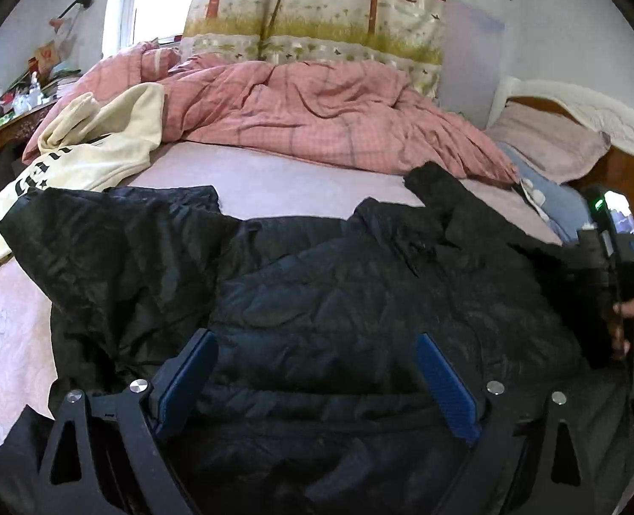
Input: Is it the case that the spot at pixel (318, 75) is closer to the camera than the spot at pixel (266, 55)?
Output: Yes
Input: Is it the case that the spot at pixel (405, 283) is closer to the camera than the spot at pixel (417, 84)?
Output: Yes
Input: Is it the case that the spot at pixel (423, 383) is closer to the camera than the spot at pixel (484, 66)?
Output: Yes
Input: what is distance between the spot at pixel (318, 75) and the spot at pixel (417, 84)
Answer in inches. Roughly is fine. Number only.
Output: 28
